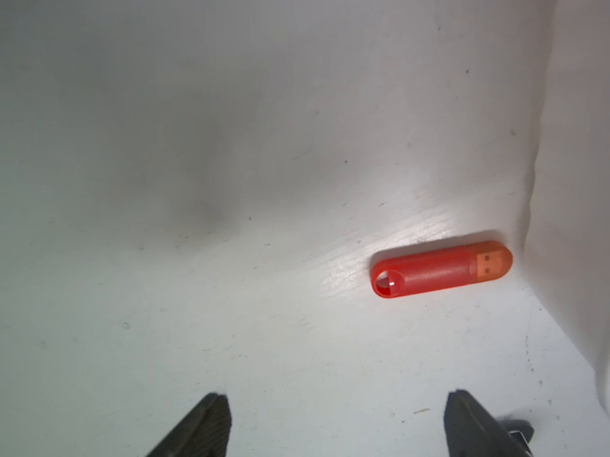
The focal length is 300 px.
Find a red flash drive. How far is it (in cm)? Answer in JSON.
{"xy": [459, 265], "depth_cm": 13.5}
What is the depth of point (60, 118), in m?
0.115
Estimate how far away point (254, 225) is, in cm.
13.4
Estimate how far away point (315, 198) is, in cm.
12.9
